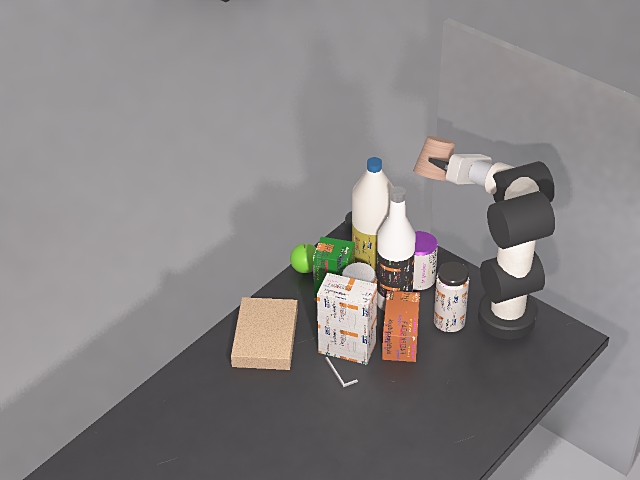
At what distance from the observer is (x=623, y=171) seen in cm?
251.6

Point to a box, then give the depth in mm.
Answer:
[264, 333], 2361 mm

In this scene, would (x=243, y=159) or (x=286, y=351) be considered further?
(x=243, y=159)

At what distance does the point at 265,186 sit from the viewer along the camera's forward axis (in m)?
3.961

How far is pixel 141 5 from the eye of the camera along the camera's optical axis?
4829 mm

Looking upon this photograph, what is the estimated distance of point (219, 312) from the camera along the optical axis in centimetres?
352.9

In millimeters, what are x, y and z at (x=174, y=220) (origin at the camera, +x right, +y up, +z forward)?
(-477, 64, 3841)

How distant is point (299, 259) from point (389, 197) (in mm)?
268

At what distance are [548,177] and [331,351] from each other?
562mm

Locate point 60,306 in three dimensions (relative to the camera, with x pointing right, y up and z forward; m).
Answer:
(-0.788, -0.202, 3.559)

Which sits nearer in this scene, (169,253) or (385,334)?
(385,334)

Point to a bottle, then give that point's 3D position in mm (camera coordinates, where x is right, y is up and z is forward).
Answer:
(395, 250), at (150, -21, 2321)

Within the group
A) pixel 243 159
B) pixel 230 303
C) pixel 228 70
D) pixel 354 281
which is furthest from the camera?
pixel 228 70

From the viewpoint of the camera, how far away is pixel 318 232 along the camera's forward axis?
3786mm

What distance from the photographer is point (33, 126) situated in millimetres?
4231

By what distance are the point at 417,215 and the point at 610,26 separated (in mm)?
1396

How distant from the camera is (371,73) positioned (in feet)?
14.570

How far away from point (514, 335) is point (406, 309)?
0.228 metres

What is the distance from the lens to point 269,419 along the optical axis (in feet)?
7.355
